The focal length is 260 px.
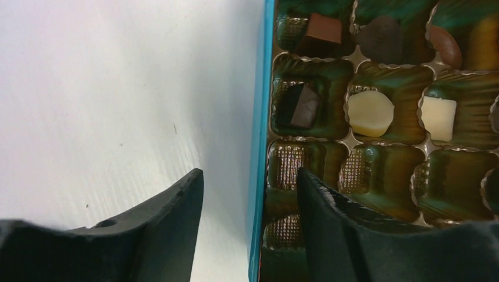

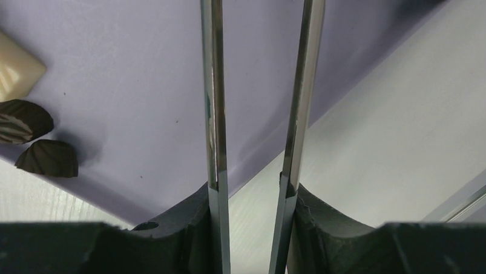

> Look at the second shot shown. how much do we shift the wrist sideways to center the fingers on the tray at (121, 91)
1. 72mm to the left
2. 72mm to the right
1
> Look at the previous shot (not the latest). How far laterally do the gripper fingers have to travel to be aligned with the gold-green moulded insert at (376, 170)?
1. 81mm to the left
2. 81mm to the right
2
